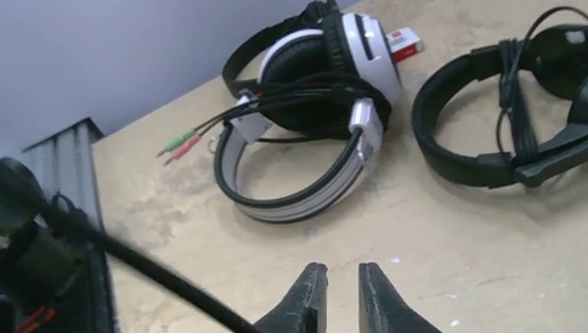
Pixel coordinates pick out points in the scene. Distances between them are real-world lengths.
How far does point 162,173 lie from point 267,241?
0.632 feet

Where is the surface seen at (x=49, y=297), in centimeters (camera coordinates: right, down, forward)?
(-21.8, 11.8, 48.5)

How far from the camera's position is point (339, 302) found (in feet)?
1.27

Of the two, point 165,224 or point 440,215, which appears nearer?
point 440,215

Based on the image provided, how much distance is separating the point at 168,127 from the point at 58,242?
0.708ft

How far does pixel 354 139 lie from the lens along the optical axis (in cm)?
44.4

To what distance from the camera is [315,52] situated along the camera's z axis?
19.10 inches

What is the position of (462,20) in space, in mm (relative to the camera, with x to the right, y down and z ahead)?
(194, -167, 606)

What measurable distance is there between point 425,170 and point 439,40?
0.21m

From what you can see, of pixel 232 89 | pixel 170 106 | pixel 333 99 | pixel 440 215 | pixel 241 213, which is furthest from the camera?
pixel 170 106

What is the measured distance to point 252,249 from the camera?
46.1cm

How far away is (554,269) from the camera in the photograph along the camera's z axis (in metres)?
0.34

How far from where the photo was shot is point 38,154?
2.384 feet

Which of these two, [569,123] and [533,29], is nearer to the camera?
[569,123]

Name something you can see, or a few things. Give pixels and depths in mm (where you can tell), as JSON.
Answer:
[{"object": "thin black cable", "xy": [191, 295]}, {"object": "white-and-black headphones", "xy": [309, 125], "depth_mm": 516}, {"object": "black headphones", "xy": [540, 101]}]

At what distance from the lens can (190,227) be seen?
51.4 cm

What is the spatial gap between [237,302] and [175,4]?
42.9 cm

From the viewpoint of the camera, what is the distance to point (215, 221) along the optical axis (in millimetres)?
506
